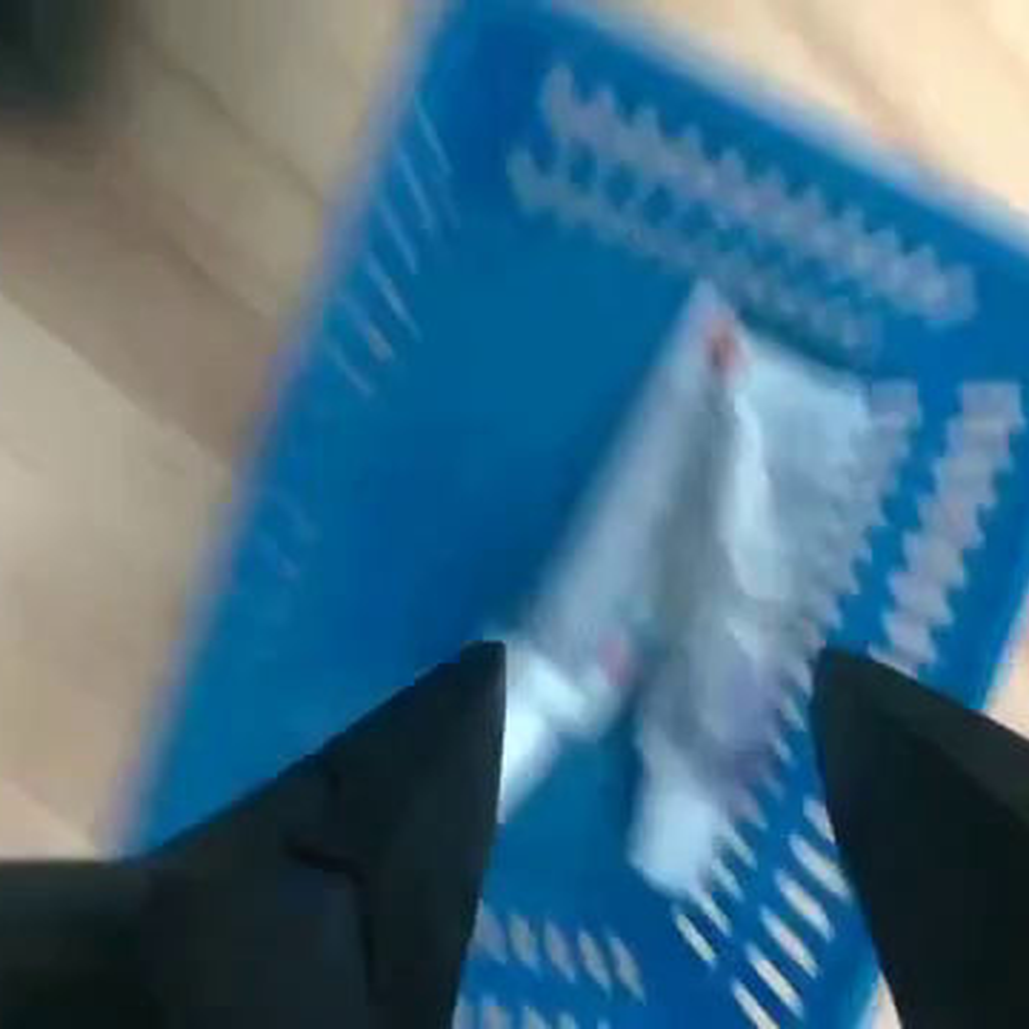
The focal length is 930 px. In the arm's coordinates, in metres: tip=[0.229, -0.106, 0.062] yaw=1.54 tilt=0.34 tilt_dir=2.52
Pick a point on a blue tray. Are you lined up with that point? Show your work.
Blue tray: at (587, 181)
Where the gripper would land: (575, 592)
Error right in the image ≈ 0.000 m
Error up in the image ≈ 0.072 m
Image right, in the arm's axes = (cos(yaw), sin(yaw)) = (cos(1.54), sin(1.54)) = (0.031, 1.000)
Image up, in the arm's axes = (-sin(yaw), cos(yaw)) = (-1.000, 0.031)
Move = error right × image right + error up × image up = 0.000 × (0.031, 1.000) + 0.072 × (-1.000, 0.031) = (-0.072, 0.002) m
Goal = tip + move = (0.229, -0.106) + (-0.072, 0.002) = (0.157, -0.104) m
Distance to move = √((-0.072)² + 0.002²) = 0.072 m
Lined up (within 0.02 m)? 0.072 ≥ 0.02, so no
